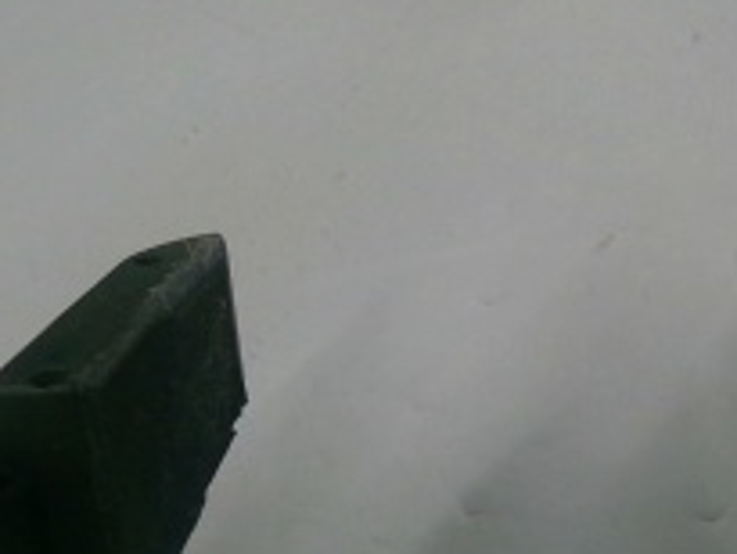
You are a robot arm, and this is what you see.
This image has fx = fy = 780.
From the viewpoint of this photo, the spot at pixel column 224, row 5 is 24.2 cm away.
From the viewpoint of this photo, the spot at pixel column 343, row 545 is 12.7 cm away.
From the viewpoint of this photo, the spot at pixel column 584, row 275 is 14.3 cm away.
